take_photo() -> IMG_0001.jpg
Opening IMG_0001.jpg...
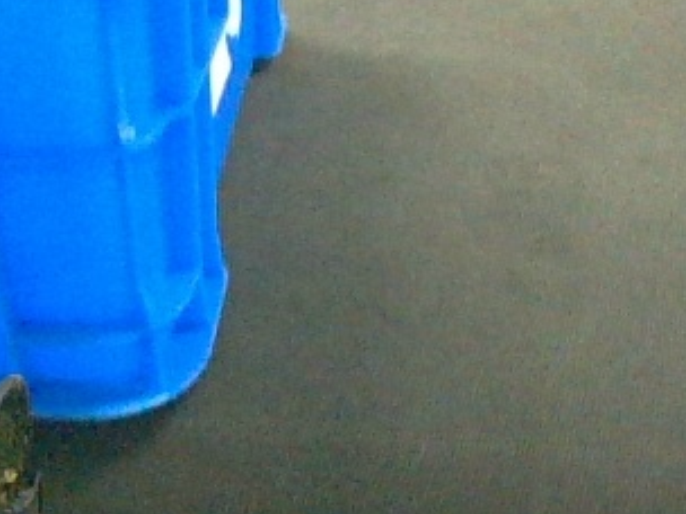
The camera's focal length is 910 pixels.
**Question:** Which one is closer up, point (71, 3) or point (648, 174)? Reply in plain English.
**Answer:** point (71, 3)

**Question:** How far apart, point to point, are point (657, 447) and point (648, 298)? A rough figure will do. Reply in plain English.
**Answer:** Just about 7 cm.

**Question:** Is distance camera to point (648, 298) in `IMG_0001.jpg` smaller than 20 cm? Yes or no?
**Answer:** no

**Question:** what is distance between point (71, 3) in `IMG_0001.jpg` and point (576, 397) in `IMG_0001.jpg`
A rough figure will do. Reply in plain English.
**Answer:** It's about 19 cm.

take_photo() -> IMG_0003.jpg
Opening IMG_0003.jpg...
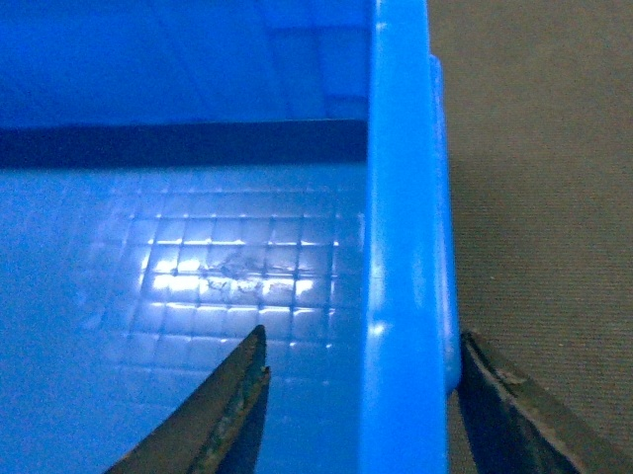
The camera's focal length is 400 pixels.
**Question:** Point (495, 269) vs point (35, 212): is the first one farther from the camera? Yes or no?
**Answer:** no

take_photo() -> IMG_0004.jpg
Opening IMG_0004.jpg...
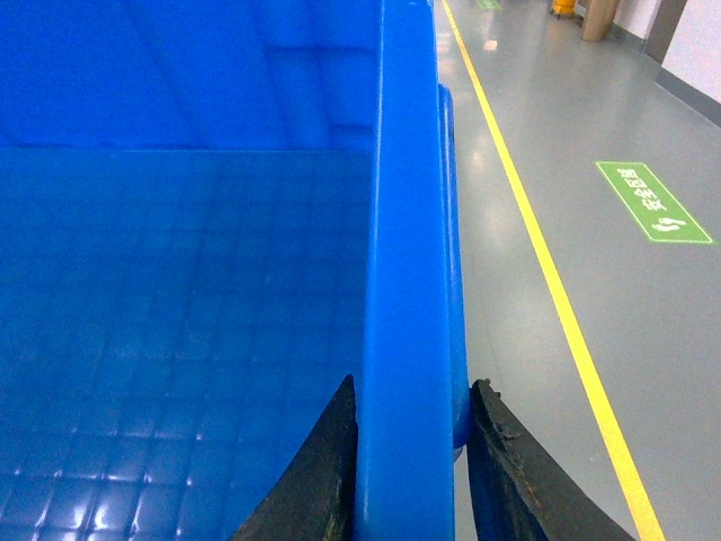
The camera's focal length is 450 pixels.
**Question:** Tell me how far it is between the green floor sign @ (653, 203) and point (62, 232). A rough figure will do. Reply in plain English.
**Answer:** 233 cm

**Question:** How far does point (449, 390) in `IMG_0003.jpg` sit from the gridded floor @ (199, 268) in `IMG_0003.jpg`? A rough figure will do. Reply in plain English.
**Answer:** 22 cm

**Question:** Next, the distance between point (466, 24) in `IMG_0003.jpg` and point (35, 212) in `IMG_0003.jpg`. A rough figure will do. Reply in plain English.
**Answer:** 41 cm or so.

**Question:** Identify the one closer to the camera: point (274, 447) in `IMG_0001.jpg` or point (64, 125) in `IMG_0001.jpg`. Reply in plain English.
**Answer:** Pretty sure it's point (64, 125) in `IMG_0001.jpg`.

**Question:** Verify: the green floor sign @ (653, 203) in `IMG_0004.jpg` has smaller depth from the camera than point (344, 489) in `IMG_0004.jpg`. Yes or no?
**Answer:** no

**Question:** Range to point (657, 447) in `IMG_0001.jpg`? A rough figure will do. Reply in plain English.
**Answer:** 28 cm from the camera.

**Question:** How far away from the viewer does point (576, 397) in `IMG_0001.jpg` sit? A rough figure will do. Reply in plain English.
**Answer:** The camera is 29 cm from point (576, 397) in `IMG_0001.jpg`.

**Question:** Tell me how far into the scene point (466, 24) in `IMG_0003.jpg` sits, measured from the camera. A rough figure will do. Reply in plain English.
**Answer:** About 38 cm from the camera.

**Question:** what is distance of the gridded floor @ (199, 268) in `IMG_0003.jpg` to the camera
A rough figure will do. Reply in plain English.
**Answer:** About 27 cm from the camera.

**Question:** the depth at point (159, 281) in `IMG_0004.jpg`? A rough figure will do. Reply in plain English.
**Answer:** Approximately 27 cm.

